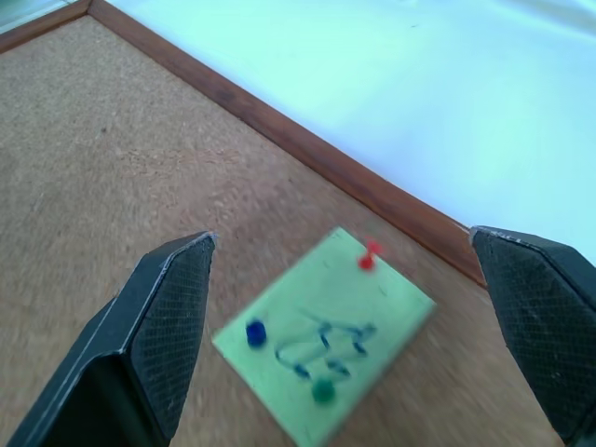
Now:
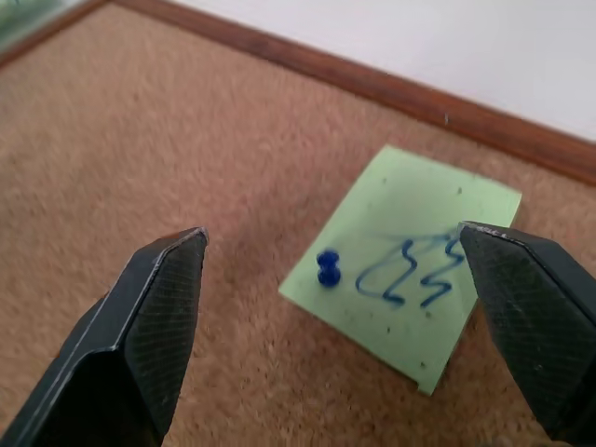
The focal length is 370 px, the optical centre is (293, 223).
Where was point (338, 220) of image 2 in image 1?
[272, 286]
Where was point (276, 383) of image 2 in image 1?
[200, 431]
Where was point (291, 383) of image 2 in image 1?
[212, 431]
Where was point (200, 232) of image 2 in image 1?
on the gripper
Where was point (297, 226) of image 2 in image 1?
[236, 287]
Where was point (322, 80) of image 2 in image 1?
[279, 145]
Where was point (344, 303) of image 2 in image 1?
[265, 364]
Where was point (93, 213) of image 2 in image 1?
[50, 248]
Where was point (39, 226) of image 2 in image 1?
out of view
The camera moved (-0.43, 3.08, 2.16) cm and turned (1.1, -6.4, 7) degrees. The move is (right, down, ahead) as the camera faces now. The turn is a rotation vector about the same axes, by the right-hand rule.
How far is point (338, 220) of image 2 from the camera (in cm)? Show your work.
In image 1: (272, 286)
Lens distortion: small
With the camera's turn undone = (272, 286) rotated by (-1.1, 6.4, -7) degrees = (322, 293)
Parallax in y = 293 - 220 = 73 px
Pixels from centre = 293 - 223 = 70 px
Depth = (focal length * move down - pixels from centre * move ahead) / parallax = (370 * 3.08 - 70 * 2.16) / 73 = (1139.6 - 151.2) / 73 = 988.4 / 73 = 13.5 cm
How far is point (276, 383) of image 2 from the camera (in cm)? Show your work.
In image 1: (200, 431)
Lens distortion: small
With the camera's turn undone = (200, 431) rotated by (-1.1, 6.4, -7) degrees = (268, 444)
Parallax in y = 444 - 383 = 61 px
Pixels from centre = 444 - 223 = 221 px
Depth = (focal length * move down - pixels from centre * move ahead) / parallax = (370 * 3.08 - 221 * 2.16) / 61 = (1139.6 - 477.36) / 61 = 662.24 / 61 = 10.9 cm
